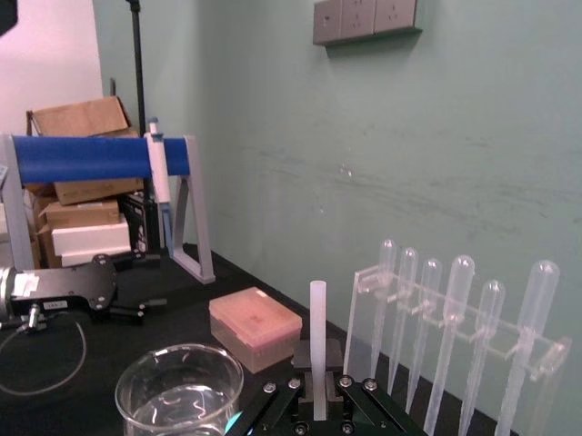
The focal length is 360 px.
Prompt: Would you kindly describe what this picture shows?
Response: A robot gripper holds a white rod over a black table with a glass container, a pink box, a clear rack of bulb-ended tubes and a blue-topped stand, beside a pale green wall.

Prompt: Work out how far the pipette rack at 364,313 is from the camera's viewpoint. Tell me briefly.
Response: Roughly 33.3 cm from the viewpoint.

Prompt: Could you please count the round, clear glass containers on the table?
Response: There is one round, clear glass container.

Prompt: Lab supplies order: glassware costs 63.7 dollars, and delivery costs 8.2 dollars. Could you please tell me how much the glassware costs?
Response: 63.7 dollars

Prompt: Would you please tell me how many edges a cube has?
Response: Twelve edges

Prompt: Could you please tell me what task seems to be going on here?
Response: Handling a white rod with a gripper

